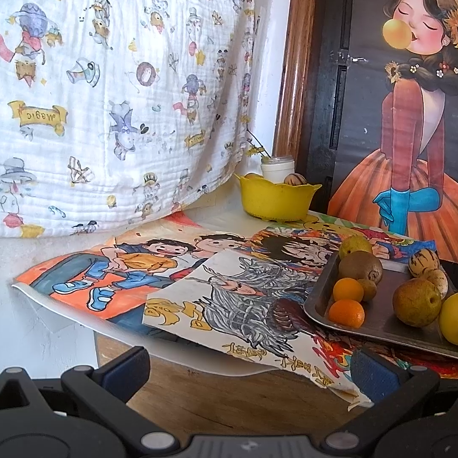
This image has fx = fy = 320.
### Rotate this picture by 180°. Which side is the girl poster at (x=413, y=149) on relative to the white jar, right or left? Answer in JSON.
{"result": "left"}

### As the camera sees it, on which side, left or right, is the white jar free to be touched without a sideways swipe also catching the girl poster? Answer in JSON.
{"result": "left"}

